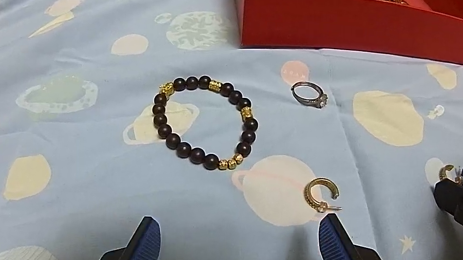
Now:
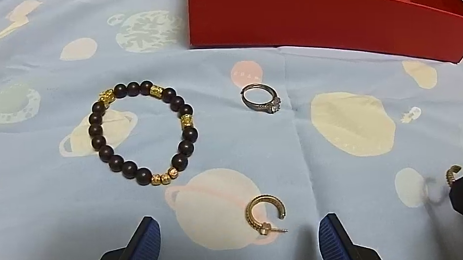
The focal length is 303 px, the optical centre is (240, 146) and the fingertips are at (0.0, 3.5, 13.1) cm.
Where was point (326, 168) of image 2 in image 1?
[369, 156]
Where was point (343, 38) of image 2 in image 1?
[374, 42]
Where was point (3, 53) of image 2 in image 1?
[50, 47]
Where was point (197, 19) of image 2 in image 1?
[248, 22]
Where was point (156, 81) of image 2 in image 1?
[213, 76]
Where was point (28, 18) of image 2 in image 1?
[73, 14]
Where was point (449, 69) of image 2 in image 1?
out of view
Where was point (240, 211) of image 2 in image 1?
[299, 192]
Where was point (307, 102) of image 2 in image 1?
[349, 99]
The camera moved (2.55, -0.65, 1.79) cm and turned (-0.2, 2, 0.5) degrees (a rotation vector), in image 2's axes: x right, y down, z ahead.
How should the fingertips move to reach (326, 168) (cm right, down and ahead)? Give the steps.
Same point in image 1: (369, 156)
Lens distortion: too large to triangulate
Estimated depth ≈ 15.0 cm
Right of the camera = (x − centre x) × depth ÷ focal length = (326 − 240) × 15.0 ÷ 303 = 4.3 cm
Down from the camera = (y − centre y) × depth ÷ focal length = (168 − 146) × 15.0 ÷ 303 = 1.1 cm
From the fingertips = (right, down, depth) − fingertips = (4.3, 1.1, 15.0) − (0.0, 3.5, 13.1) = (4.3, -2.4, 1.9) cm
Between the fingers? no
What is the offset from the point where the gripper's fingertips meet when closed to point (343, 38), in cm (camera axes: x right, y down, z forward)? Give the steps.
Same point in image 1: (374, 42)
Lens distortion: too large to triangulate
Estimated depth ≈ 19.4 cm
Right of the camera ≈ 7.2 cm
Down from the camera ≈ -7.6 cm
From the fingertips = (right, down, depth) − fingertips = (7.2, -7.6, 19.4) − (0.0, 3.5, 13.1) = (7.2, -11.1, 6.3) cm
Between the fingers? no
